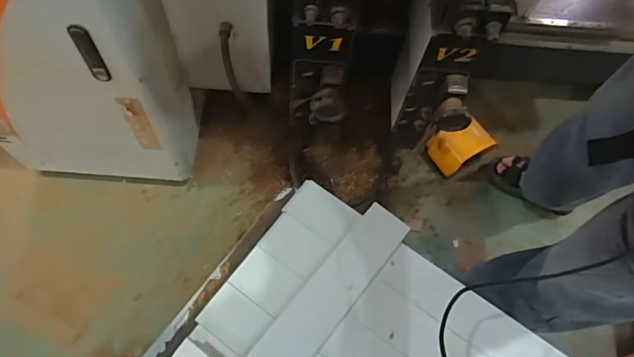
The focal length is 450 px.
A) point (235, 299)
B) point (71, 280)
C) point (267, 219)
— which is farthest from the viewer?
point (71, 280)

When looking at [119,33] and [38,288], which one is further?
[38,288]

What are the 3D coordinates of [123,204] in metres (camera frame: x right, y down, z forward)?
(-0.524, 0.071, 1.198)

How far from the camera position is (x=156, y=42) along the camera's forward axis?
2.794 ft

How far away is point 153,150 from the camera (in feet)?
3.486

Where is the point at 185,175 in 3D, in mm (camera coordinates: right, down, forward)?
(-347, -7, 1174)

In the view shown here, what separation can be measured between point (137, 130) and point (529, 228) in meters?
1.038

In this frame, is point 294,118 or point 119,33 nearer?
point 119,33

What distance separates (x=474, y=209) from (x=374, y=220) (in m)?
0.589

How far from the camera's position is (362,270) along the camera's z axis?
75.9cm

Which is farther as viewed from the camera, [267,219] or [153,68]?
[267,219]

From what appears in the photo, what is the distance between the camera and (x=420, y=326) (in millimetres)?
726

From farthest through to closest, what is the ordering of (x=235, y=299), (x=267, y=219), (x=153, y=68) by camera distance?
1. (x=267, y=219)
2. (x=153, y=68)
3. (x=235, y=299)

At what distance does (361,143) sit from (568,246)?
26.69 inches

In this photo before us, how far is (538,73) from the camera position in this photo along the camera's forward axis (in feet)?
4.326

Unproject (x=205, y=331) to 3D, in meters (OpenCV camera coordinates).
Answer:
(-0.179, 0.245, 0.708)

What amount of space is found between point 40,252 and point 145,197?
32.6 centimetres

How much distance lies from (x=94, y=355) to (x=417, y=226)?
0.866 meters

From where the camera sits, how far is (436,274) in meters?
0.770

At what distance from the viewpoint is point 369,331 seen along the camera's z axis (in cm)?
72.2

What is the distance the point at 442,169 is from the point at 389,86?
0.279m

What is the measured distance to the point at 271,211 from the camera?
42.18 inches

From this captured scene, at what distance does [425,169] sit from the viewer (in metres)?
1.300
